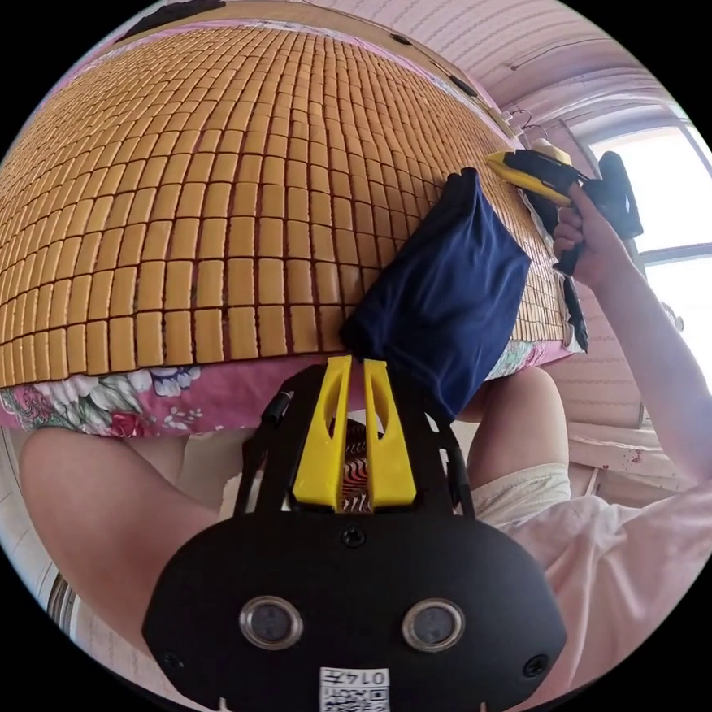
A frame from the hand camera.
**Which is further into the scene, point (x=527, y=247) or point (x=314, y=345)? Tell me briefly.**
Looks like point (x=527, y=247).

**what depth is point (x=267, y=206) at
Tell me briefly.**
Approximately 0.154 m.

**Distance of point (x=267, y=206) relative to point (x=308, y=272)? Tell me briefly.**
Looks like 0.068 m.

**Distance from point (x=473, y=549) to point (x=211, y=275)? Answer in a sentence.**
I'd say 0.192 m.

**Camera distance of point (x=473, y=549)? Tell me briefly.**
Approximately 0.040 m.

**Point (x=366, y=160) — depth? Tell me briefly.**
Maybe 0.203 m.

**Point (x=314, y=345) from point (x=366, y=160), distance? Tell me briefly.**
About 0.219 m, straight-line.

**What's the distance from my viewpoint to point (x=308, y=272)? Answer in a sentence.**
I'd estimate 0.168 m.

